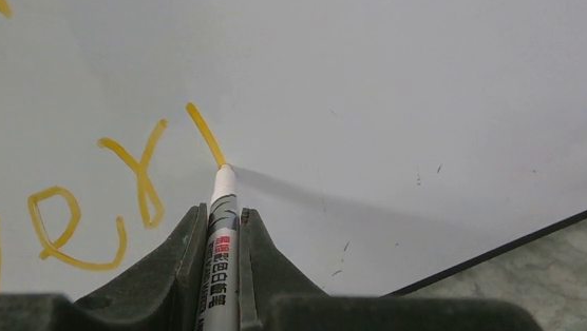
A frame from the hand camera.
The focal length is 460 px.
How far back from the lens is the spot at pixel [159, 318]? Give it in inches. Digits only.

2.5

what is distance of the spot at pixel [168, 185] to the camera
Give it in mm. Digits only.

180

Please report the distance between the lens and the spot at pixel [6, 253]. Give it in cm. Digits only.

17.7

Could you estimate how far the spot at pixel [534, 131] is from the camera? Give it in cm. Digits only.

21.5

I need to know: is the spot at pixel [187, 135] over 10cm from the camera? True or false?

true

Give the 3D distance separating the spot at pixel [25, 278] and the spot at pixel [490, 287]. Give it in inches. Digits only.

9.7

